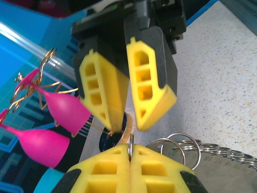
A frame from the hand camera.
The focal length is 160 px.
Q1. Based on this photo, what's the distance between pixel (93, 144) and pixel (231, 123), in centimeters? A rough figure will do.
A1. Around 52 cm

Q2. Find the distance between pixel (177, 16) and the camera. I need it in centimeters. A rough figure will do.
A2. Around 12 cm

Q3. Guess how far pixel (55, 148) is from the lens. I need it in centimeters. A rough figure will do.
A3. Around 38 cm

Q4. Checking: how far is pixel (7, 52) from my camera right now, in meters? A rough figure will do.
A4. Around 0.68 m

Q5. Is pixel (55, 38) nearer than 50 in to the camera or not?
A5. Yes

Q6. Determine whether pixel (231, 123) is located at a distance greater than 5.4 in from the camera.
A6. Yes

